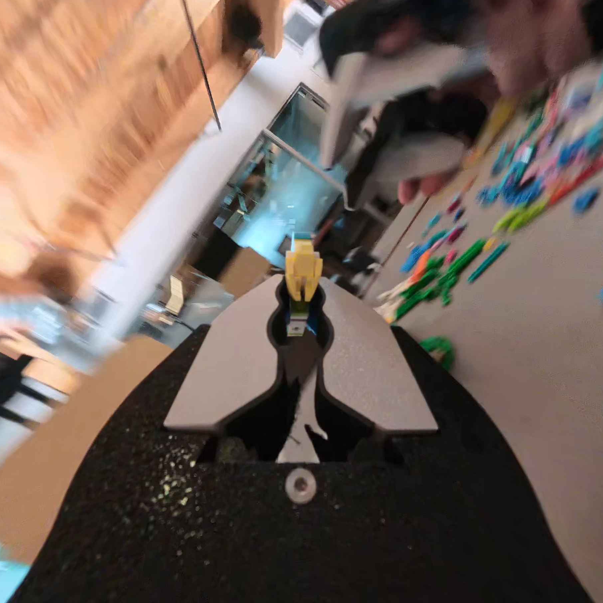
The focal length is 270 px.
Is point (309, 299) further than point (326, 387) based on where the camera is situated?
Yes

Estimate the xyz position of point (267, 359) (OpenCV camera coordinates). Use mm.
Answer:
(-10, 18, 81)

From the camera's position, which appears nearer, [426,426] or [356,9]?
[426,426]

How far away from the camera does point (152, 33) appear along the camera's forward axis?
2.545 metres

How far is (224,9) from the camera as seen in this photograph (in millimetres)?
3340

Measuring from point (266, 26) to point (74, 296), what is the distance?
450.4cm

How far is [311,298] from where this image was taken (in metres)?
0.117

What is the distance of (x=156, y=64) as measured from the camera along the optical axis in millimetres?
2561

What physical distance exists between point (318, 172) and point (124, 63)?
98.52 inches

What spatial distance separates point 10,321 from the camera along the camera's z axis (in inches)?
90.03

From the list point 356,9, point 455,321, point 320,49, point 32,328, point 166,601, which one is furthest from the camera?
point 32,328

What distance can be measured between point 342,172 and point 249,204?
6.194 feet

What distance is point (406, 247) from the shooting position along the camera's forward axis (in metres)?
0.523

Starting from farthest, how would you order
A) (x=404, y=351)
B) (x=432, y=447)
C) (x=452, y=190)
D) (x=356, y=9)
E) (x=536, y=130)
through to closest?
(x=452, y=190) → (x=536, y=130) → (x=356, y=9) → (x=404, y=351) → (x=432, y=447)

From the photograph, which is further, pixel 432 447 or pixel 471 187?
pixel 471 187

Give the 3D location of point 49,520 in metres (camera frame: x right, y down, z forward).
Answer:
(-0.352, 0.306, 0.371)

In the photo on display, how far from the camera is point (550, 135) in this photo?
12.25 inches

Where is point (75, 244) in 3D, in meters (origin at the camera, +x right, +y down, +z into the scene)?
(-3.007, -0.757, 3.524)

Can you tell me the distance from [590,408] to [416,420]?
132 mm

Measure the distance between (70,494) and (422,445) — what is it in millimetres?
72

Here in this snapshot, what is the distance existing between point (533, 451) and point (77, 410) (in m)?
0.618

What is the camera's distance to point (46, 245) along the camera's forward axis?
269.4 cm

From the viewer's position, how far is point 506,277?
0.235 meters
